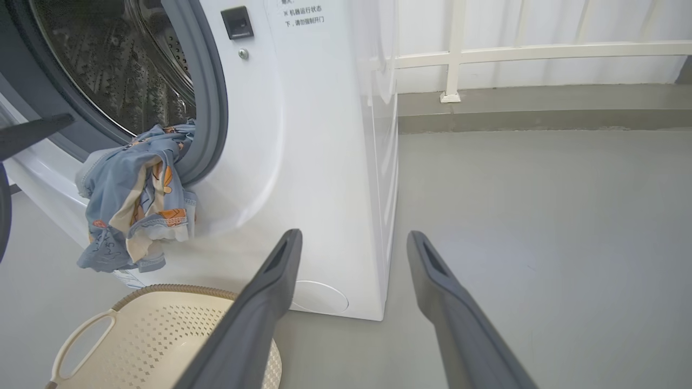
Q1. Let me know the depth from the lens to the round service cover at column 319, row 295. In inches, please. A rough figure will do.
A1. 16 inches

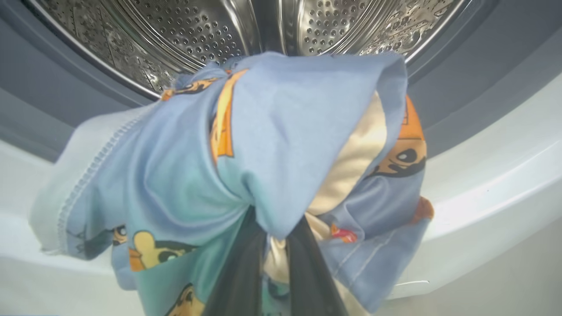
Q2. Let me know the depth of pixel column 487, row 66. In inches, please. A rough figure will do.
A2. 4 inches

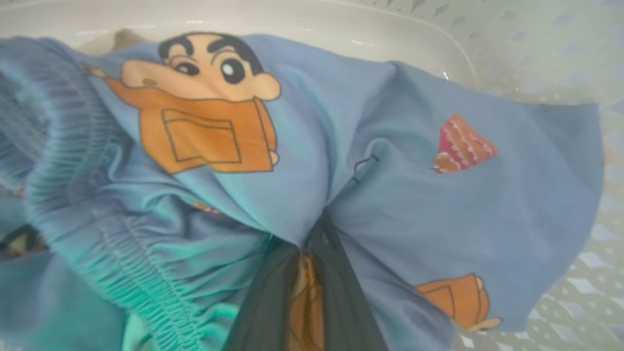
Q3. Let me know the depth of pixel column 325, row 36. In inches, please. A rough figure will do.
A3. 4 inches

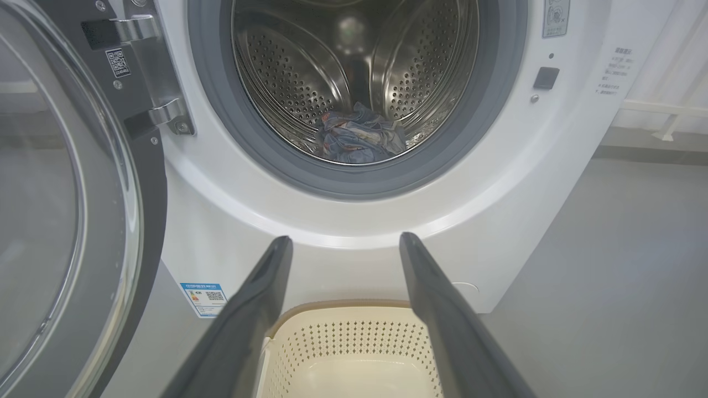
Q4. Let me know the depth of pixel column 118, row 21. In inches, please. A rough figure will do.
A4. 8 inches

